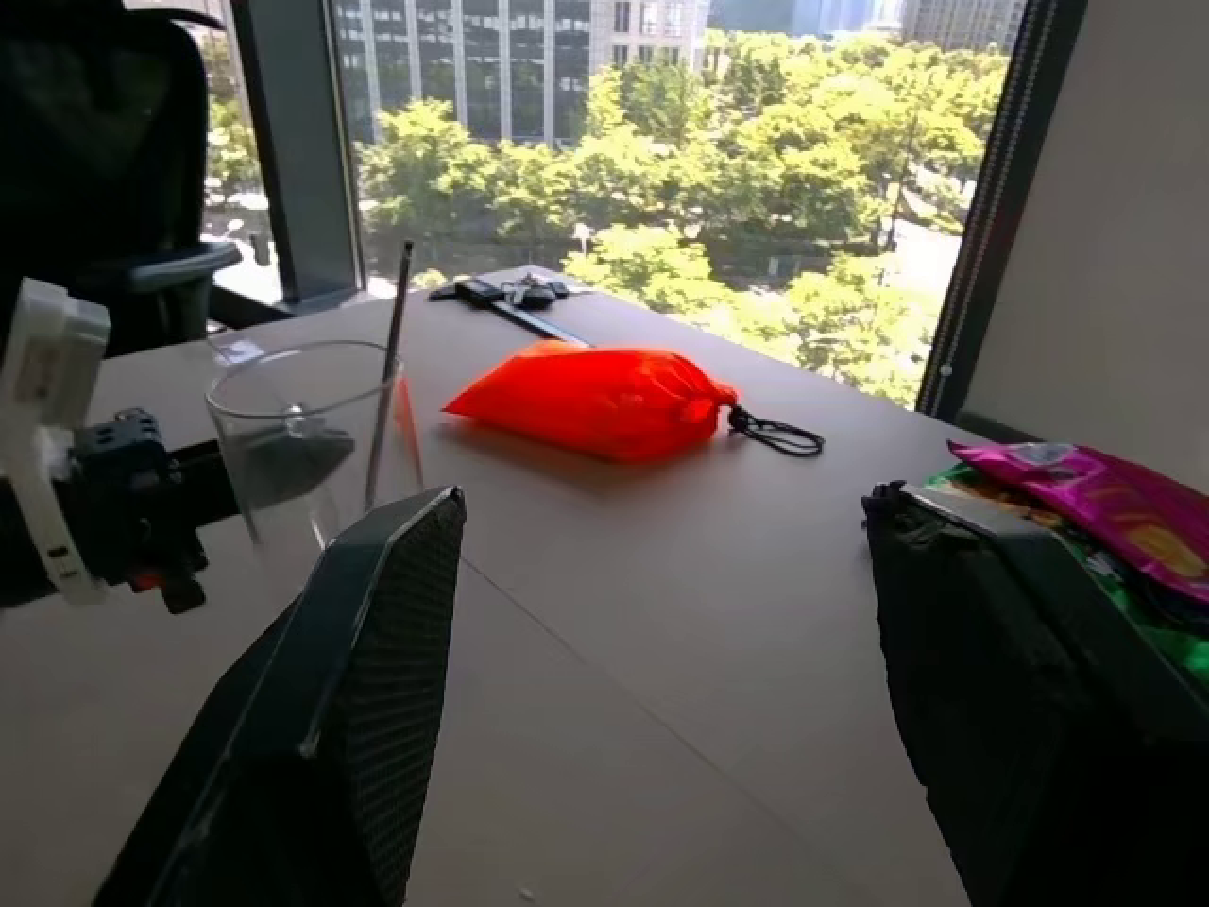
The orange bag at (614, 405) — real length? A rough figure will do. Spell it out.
Seven inches
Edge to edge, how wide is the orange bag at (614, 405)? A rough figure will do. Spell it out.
Three inches
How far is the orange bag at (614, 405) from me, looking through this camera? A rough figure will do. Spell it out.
Twenty inches
